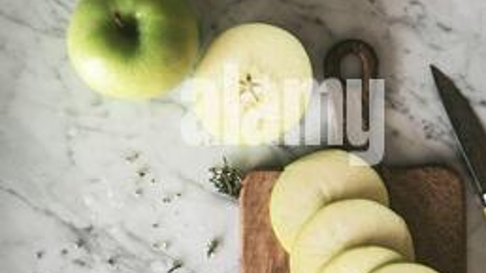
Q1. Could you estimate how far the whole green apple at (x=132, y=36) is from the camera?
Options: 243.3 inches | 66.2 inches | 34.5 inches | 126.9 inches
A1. 34.5 inches

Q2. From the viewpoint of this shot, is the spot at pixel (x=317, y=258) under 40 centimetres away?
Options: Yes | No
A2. No

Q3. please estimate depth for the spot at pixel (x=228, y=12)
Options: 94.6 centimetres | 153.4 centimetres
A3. 94.6 centimetres

